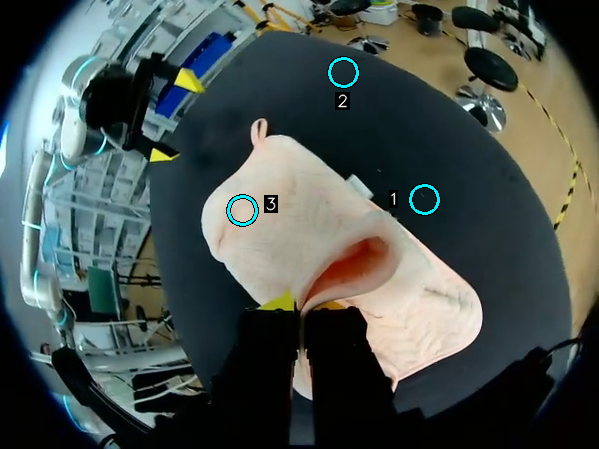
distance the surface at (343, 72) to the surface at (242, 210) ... 26.5 cm
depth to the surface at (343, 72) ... 24.6 cm
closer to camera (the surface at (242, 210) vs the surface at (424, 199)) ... the surface at (424, 199)
